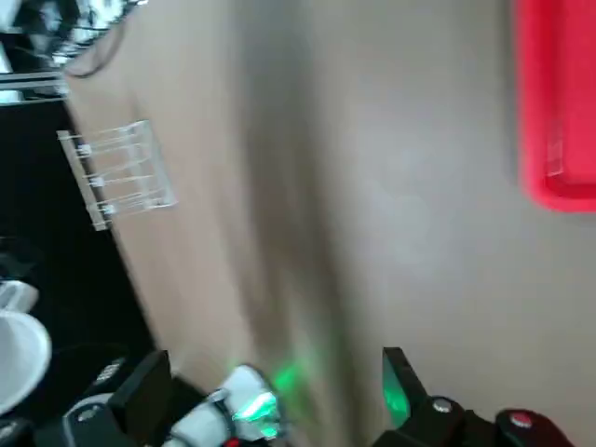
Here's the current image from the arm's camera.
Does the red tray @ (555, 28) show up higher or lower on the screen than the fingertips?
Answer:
Higher.
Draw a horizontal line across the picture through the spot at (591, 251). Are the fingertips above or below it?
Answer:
Below.
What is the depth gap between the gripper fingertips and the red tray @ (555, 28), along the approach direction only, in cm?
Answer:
21.7 centimetres.
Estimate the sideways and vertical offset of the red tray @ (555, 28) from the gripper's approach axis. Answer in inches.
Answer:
Right by 10.0 inches; up by 8.7 inches.
